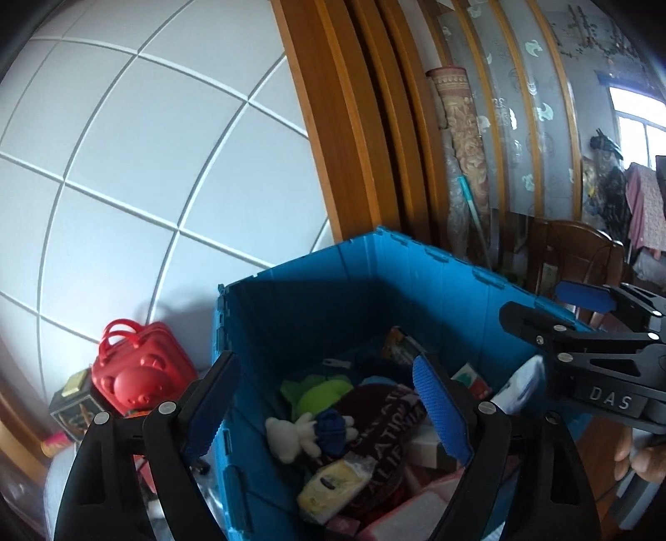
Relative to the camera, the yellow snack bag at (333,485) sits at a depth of 203 mm.
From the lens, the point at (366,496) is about 200 mm away.
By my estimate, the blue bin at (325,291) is 604 mm from the camera.
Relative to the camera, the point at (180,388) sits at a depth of 570 mm.
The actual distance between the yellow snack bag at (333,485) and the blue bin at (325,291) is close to 443 mm.
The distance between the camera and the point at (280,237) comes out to 768 mm.
